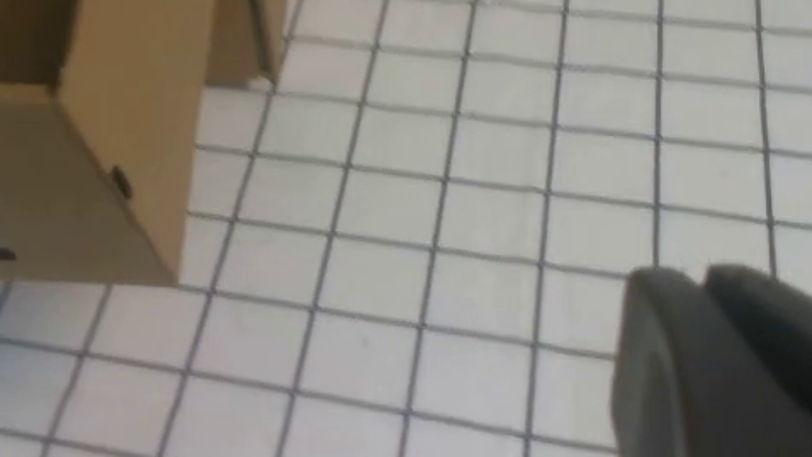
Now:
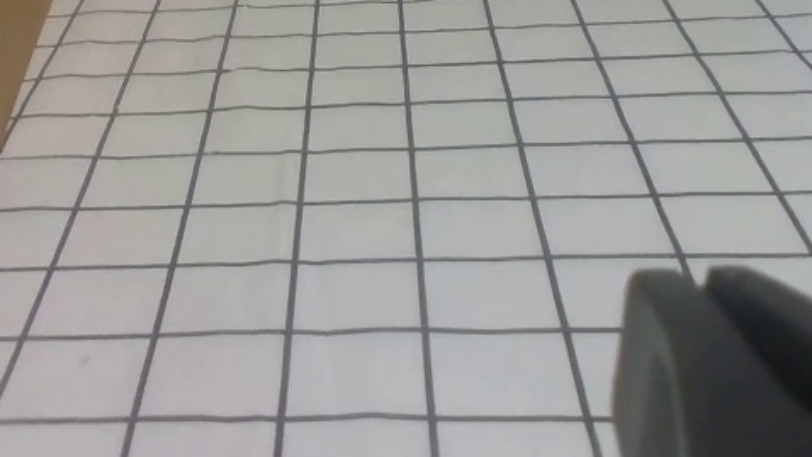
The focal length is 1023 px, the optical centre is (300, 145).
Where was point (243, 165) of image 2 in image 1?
[500, 133]
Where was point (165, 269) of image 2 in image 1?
[430, 251]
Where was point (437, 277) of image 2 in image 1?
hidden
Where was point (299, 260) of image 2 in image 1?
[550, 261]
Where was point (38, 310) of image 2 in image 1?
[324, 279]
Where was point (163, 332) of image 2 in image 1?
[431, 322]
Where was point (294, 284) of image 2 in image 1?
[545, 288]
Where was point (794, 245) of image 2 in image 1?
out of view
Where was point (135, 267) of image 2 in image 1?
[404, 245]
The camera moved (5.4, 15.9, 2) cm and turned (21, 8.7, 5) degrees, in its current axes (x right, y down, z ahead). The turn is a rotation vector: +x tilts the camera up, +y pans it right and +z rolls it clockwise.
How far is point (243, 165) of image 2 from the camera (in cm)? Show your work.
Same point in image 1: (500, 133)
Lens distortion: small
Corrected for the turn = (500, 133) rotated by (-21, -8.7, -5) degrees = (363, 509)
Disparity in y = 509 − 165 = 344 px
Pixels from centre = 509 − 145 = 364 px
Depth = (focal length × move down − pixels from centre × move ahead) / disparity = (1023 × 15.9 − 364 × 2) / 344 = (16265.7 − 728) / 344 = 15537.7 / 344 = 45.2 cm
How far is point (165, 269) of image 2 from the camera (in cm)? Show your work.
Same point in image 1: (430, 251)
Lens distortion: small
Corrected for the turn = (430, 251) rotated by (-21, -8.7, -5) degrees = (305, 655)
Disparity in y = 655 − 269 = 386 px
Pixels from centre = 655 − 145 = 510 px
Depth = (focal length × move down − pixels from centre × move ahead) / disparity = (1023 × 15.9 − 510 × 2) / 386 = (16265.7 − 1020) / 386 = 15245.7 / 386 = 39.5 cm
